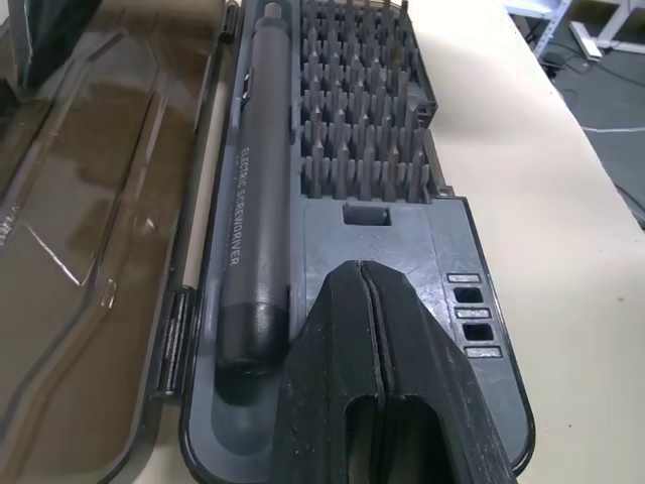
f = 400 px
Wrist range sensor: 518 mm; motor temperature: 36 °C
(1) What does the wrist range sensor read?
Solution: 518 mm
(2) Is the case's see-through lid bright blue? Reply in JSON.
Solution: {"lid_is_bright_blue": false, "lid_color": "brown"}
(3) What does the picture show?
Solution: A black gripper is over an open case on a pale table, with a dark pen-shaped tool and rows of small bits inside.
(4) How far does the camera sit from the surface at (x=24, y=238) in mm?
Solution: 112 mm
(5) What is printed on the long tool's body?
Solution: The words "ELECTRIC SCREWDRIVER"
